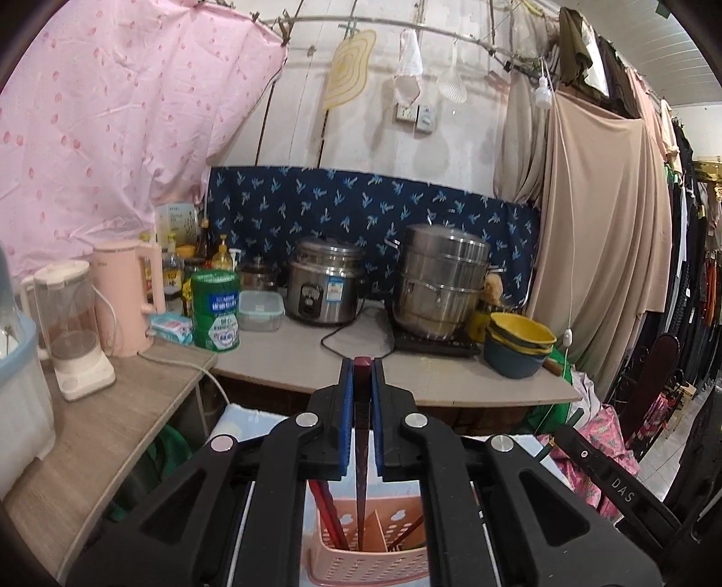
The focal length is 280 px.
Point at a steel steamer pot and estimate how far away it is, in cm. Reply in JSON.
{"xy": [442, 267], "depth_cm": 73.3}
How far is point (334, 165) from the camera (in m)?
1.093
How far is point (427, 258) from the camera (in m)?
0.747
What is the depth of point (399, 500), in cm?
22.0
